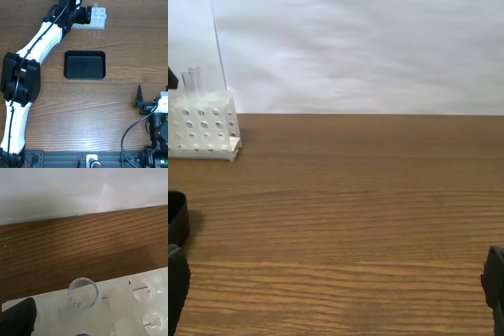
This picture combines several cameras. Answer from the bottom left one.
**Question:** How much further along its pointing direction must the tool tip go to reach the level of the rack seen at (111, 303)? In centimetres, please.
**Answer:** 1.4

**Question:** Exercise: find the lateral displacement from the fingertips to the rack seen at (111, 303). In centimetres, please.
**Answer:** right by 0.5

